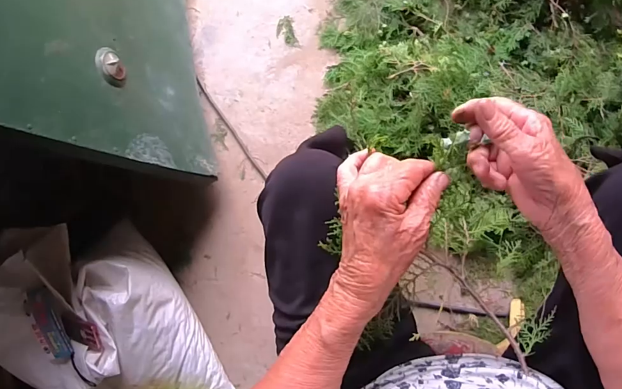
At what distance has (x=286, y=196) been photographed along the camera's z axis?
39.0 centimetres

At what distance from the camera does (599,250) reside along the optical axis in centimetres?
23.6

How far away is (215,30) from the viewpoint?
1.06 metres

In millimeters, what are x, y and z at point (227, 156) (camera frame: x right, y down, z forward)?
(-210, -95, 971)

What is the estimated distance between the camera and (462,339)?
1.552ft

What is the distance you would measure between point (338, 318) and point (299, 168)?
0.16 meters

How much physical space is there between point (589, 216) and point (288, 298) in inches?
11.40

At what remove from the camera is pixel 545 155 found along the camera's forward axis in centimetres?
25.1

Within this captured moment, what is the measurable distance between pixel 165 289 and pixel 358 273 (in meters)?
0.70

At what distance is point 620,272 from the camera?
0.23 metres

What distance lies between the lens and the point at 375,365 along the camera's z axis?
382 millimetres

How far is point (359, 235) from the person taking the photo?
0.29m

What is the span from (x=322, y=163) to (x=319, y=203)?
4.3 centimetres

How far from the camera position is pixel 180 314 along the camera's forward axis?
33.97 inches

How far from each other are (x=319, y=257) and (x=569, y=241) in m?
0.23

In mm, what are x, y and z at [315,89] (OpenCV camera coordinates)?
(6, -249, 914)

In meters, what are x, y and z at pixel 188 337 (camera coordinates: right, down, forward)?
(-0.298, 0.332, 0.856)

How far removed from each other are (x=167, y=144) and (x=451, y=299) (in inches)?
26.26
